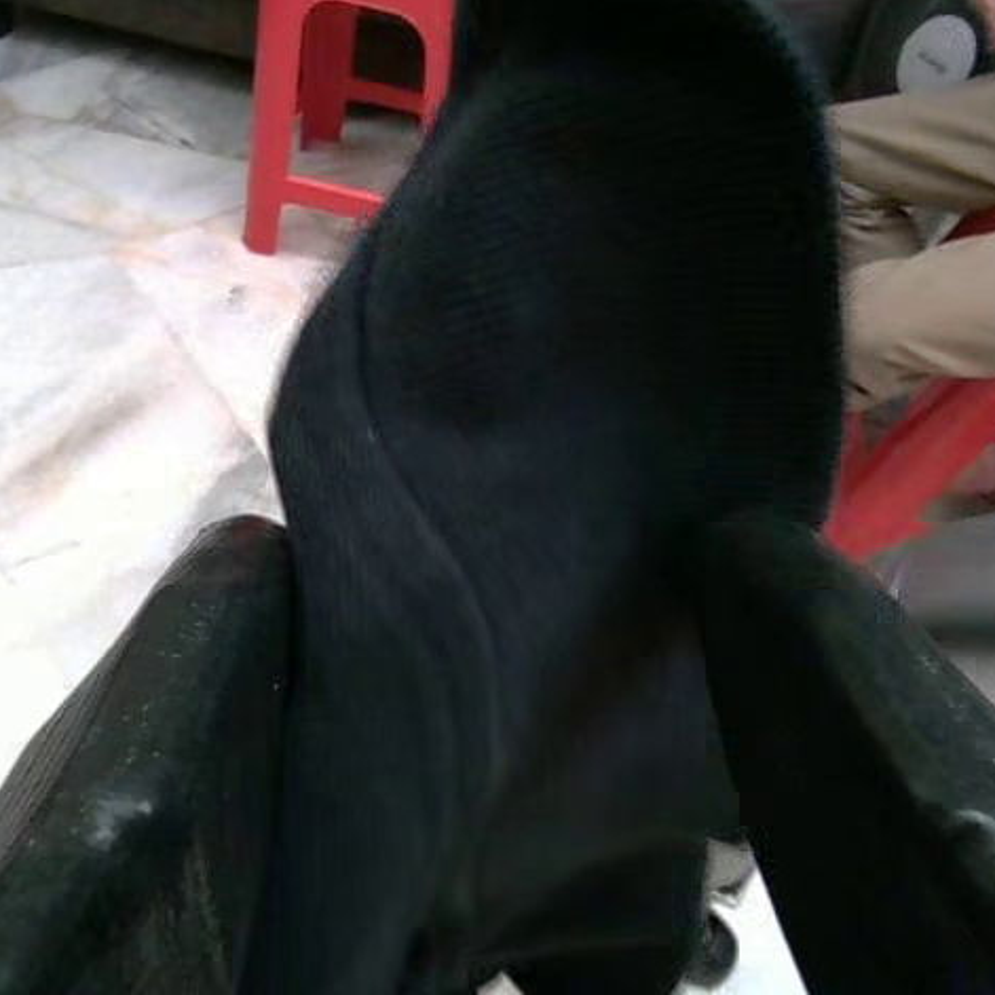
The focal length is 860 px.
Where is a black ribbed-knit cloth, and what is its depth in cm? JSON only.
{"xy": [565, 362], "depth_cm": 8.8}
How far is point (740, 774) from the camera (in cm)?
8.4
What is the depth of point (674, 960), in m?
0.15
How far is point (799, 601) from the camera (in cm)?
7.5
